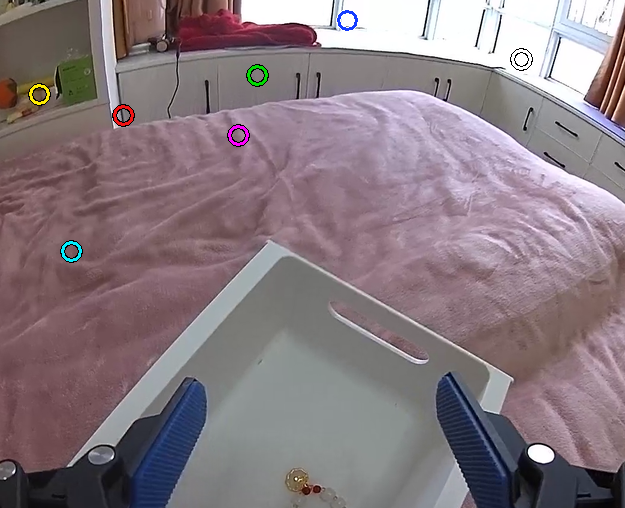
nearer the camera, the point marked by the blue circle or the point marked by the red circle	point marked by the red circle
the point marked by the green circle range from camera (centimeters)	124.1
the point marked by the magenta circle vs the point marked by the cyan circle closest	point marked by the cyan circle
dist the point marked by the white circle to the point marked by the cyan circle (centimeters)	271.4
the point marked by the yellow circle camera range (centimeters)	72.7
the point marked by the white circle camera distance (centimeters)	198.6
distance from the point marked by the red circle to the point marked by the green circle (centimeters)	50.3
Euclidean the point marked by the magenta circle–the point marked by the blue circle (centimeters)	161.8
